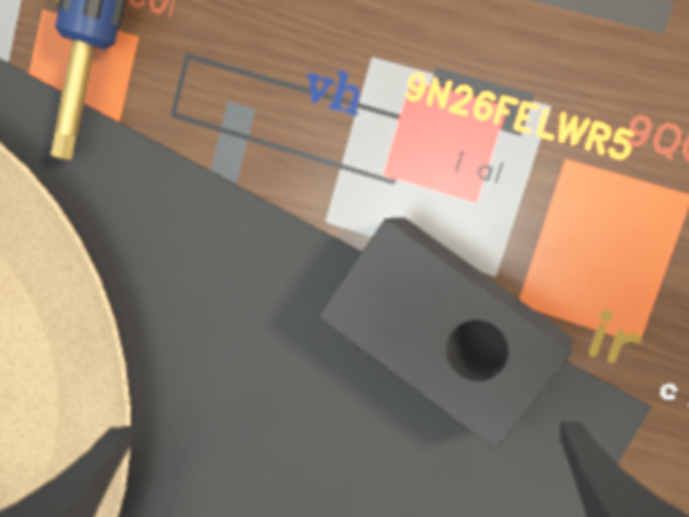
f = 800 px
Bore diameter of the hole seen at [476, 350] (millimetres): 22
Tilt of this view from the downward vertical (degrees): 16
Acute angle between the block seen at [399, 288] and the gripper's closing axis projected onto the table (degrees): 36
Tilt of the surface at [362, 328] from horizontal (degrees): 0
